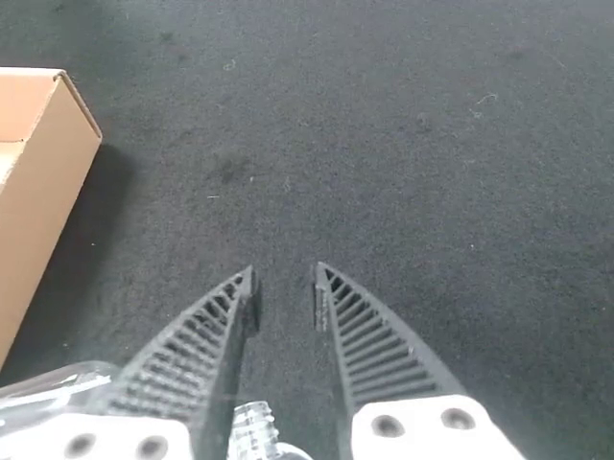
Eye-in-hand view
From where this photo was taken, how far away is the spot at pixel (224, 294)? Give it in centimetres. Answer: 12.0
Report the depth value at the spot at pixel (189, 296). Give it in centimetres. Answer: 21.3
How far is the spot at pixel (591, 412) from where the picture was taken? Give it in centimetres. Answer: 17.7
which one is more distant the spot at pixel (407, 123) or the spot at pixel (529, 297) Answer: spot at pixel (407, 123)
Can you measure the spot at pixel (56, 105) to the spot at pixel (529, 297)? Give it in centimetres. Answer: 25.0
Let me check the distance from the spot at pixel (339, 181) to the spot at pixel (224, 294). Give it in centimetres. Answer: 14.2
Depth of the spot at pixel (56, 105) from the viewer? Give it in centimetres. Answer: 22.1
Depth reading at the spot at pixel (339, 181)? Give it in centimetres. Answer: 24.8
